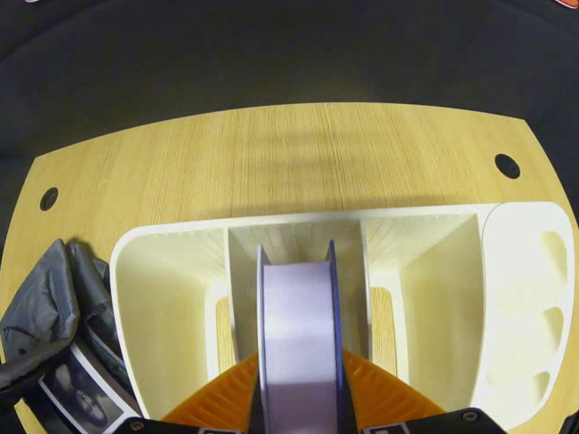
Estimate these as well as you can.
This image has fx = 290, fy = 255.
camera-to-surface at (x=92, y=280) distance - 310 mm.
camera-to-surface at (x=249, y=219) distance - 165 mm.
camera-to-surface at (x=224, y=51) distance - 335 mm.
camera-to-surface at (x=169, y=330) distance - 226 mm.
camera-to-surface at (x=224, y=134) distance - 436 mm.
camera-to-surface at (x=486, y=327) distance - 138 mm.
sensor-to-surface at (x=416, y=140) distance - 415 mm.
